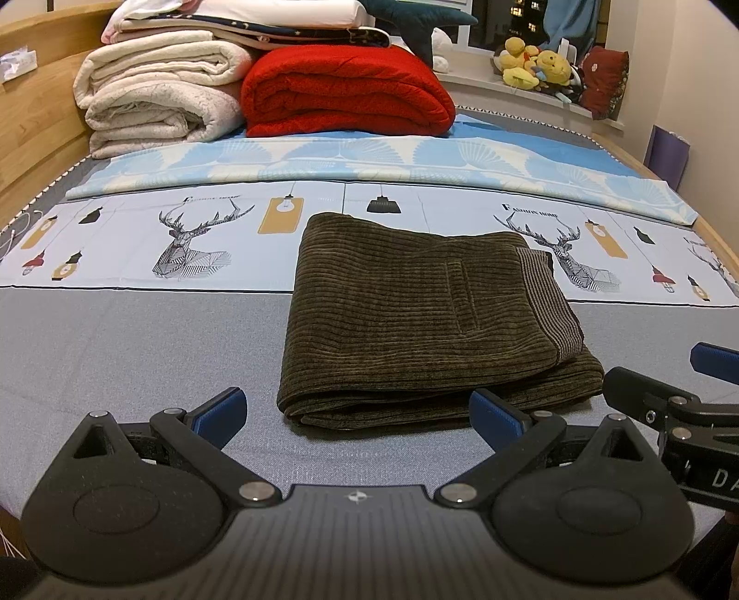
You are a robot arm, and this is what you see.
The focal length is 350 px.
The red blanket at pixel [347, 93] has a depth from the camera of 29.3 inches.
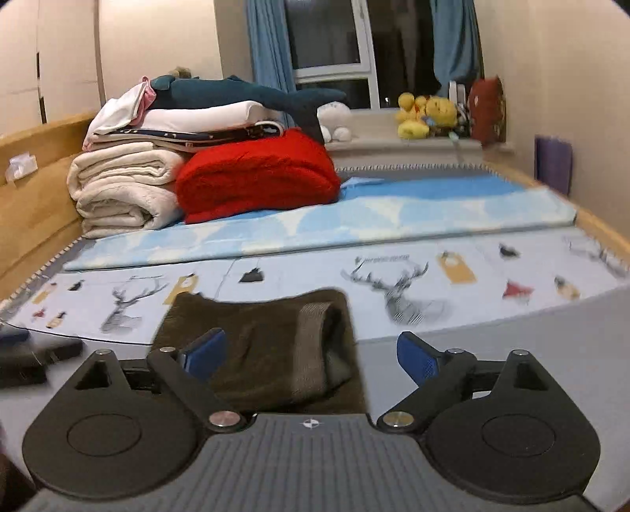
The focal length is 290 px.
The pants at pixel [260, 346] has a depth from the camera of 15.0 inches.
